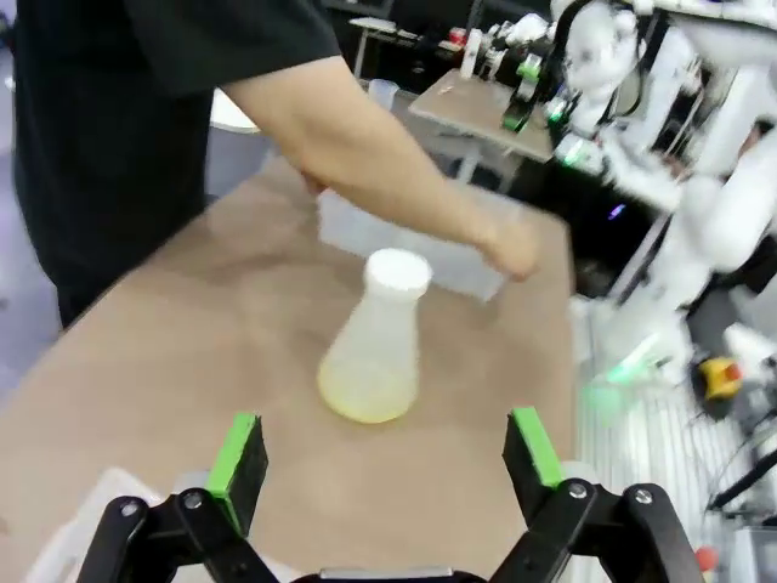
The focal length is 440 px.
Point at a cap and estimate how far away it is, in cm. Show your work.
Pixel: (401, 272)
Edges: (367, 264), (430, 279)
Span in the image = √((430 − 367)² + (279 − 264)²) = 65 px
Real span ≈ 5.2 cm
Depth = focal length × real span ÷ span in the image = 440 × 5.2 ÷ 65 = 35.2 cm
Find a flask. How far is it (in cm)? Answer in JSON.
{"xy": [368, 373], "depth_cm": 39.4}
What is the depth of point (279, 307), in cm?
52.8
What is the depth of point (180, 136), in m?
0.481
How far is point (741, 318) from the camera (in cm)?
229.8
